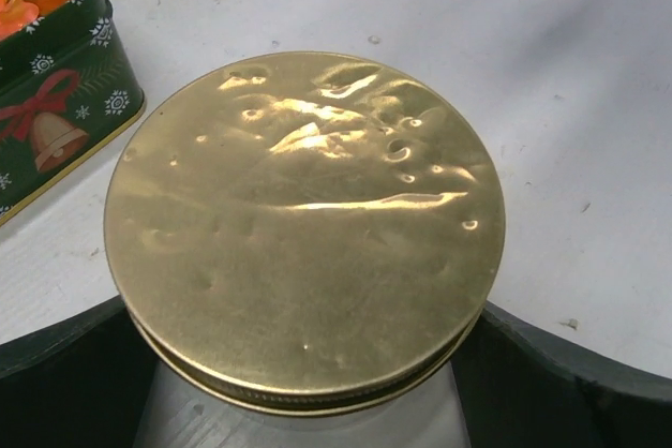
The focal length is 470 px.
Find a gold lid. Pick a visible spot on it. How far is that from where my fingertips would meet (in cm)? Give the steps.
Where the fingertips would meet: at (303, 293), depth ≈ 14.9 cm
Gold lid: at (304, 218), depth ≈ 9.3 cm
Forward = object depth − fingertip depth = 9.3 − 14.9 = -5.6 cm
Right of the fingertips ≈ 0.2 cm
Down from the fingertips ≈ -2.1 cm
Straight-line distance = √(forward² + right² + down²) = √((-5.6)² + 0.2² + (-2.1)²) = 6.0 cm
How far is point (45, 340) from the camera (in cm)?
9.4
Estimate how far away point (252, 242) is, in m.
0.091
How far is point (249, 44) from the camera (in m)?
0.214
